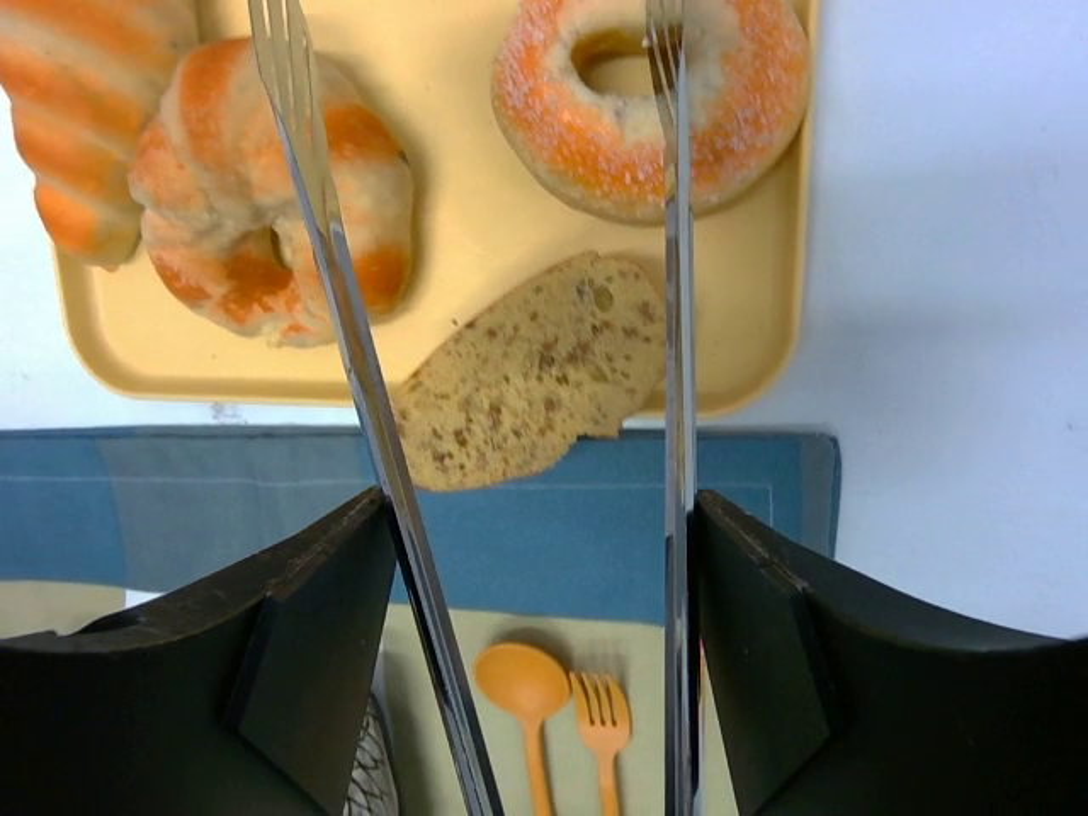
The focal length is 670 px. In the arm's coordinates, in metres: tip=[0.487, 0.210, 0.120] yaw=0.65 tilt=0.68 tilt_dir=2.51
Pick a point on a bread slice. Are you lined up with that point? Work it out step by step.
Bread slice: at (526, 366)
Where the gripper would land, going straight down: (597, 416)
Error right in the image: about -0.023 m
Error up in the image: about 0.018 m
Image right, in the arm's axes = (cos(yaw), sin(yaw)) = (cos(0.65), sin(0.65)) = (0.796, 0.605)
Image up, in the arm's axes = (-sin(yaw), cos(yaw)) = (-0.605, 0.796)
Move = error right * image right + error up * image up = -0.023 * (0.796, 0.605) + 0.018 * (-0.605, 0.796) = (-0.029, 0.000) m
New position = tip + move = (0.487, 0.210) + (-0.029, 0.000) = (0.458, 0.210) m
Distance to move = sqrt((-0.029)^2 + 0.000^2) = 0.029 m
Lined up (within 0.02 m)? 0.029 >= 0.02, so no
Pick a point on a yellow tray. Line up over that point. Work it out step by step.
Yellow tray: at (459, 223)
Where the gripper would land, going straight down: (597, 416)
Error right in the image: about -0.058 m
Error up in the image: about 0.066 m
Image right, in the arm's axes = (cos(yaw), sin(yaw)) = (cos(0.65), sin(0.65)) = (0.796, 0.605)
Image up, in the arm's axes = (-sin(yaw), cos(yaw)) = (-0.605, 0.796)
Move = error right * image right + error up * image up = -0.058 * (0.796, 0.605) + 0.066 * (-0.605, 0.796) = (-0.086, 0.017) m
New position = tip + move = (0.487, 0.210) + (-0.086, 0.017) = (0.401, 0.227) m
Distance to move = sqrt((-0.086)^2 + 0.017^2) = 0.088 m
Already lined up (within 0.02 m)? 0.088 >= 0.02, so no
